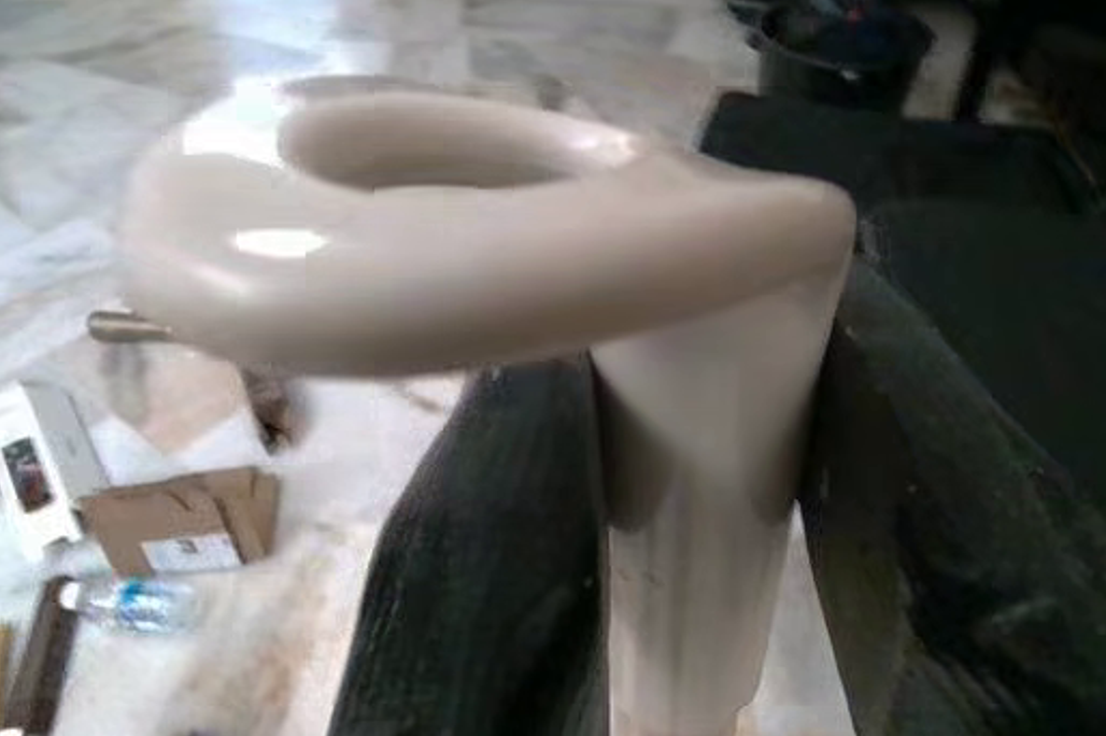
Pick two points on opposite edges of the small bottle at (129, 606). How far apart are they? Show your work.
True size ≈ 12.8 cm
Opposite edges: (65, 606), (196, 606)
Size in the image = 196 - 65 = 131 px
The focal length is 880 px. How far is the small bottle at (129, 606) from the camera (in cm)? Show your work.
Distance = focal length × true size / size in the image = 880 × 12.8 / 131 = 86.0 cm
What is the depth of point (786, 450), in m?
0.079
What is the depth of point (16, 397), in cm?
106.4
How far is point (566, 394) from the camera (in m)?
0.069
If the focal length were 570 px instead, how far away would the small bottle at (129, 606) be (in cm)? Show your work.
Distance = focal length × true size / size in the image = 570 × 12.8 / 131 = 55.7 cm
